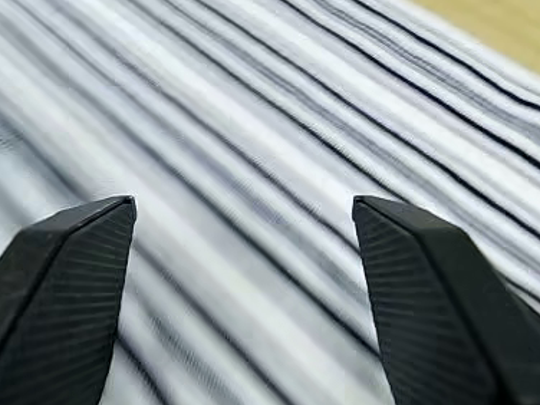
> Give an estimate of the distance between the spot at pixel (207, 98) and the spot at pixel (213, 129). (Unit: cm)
1.4
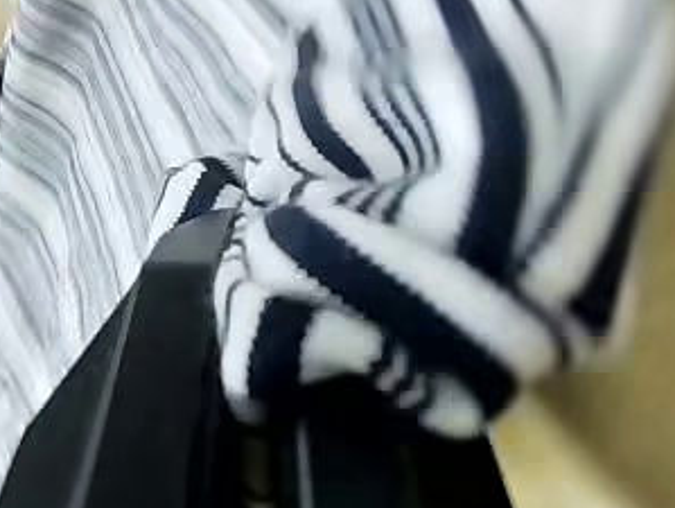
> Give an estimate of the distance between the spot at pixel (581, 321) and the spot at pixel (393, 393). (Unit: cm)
2.2
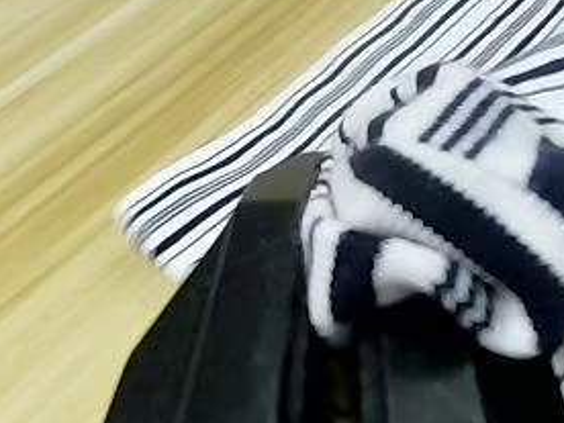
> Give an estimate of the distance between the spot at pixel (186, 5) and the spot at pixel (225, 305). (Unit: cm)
29.7
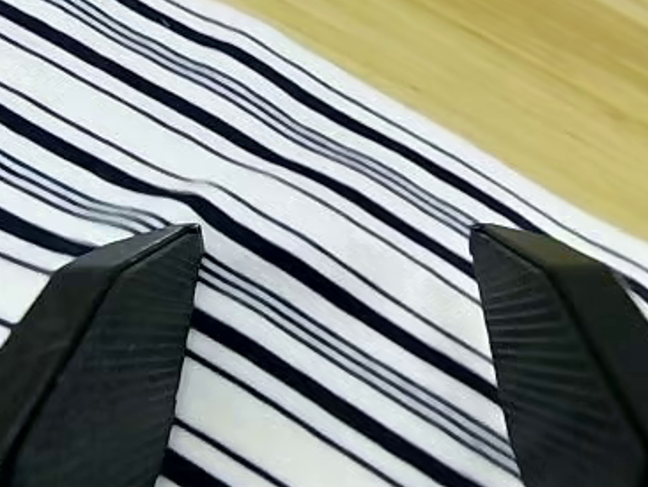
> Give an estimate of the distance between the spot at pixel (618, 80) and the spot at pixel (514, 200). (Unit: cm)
6.9
